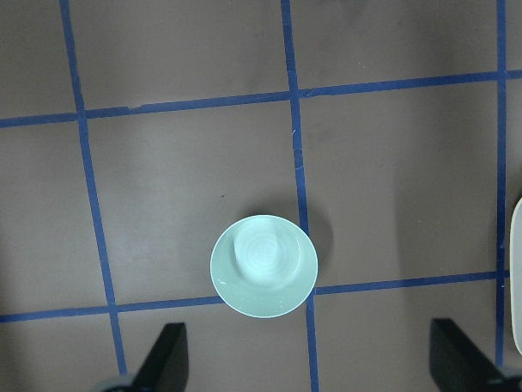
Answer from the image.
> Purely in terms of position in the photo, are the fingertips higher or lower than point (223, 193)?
lower
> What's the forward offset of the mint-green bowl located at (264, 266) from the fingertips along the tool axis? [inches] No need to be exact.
12 in
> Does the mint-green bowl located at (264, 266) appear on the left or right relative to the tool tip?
left
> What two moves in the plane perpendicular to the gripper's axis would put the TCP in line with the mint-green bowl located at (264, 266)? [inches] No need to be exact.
left by 1 in and down by 3 in
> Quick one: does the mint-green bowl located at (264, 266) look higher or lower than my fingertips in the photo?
higher
